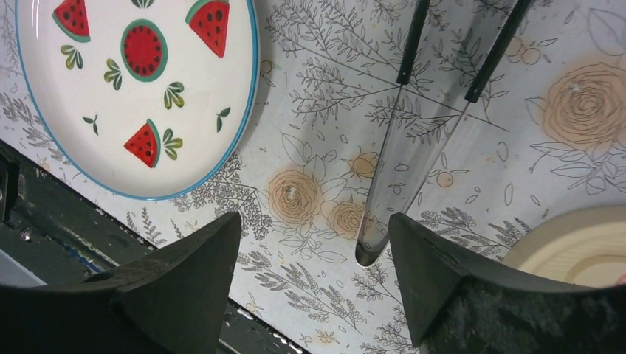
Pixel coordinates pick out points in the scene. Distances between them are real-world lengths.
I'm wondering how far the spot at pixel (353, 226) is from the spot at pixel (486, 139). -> 9.5 centimetres.
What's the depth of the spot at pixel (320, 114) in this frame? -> 20.3 centimetres.
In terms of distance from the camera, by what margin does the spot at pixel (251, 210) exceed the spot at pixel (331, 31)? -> 4.6 centimetres.
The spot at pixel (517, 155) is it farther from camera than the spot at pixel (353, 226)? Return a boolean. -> False
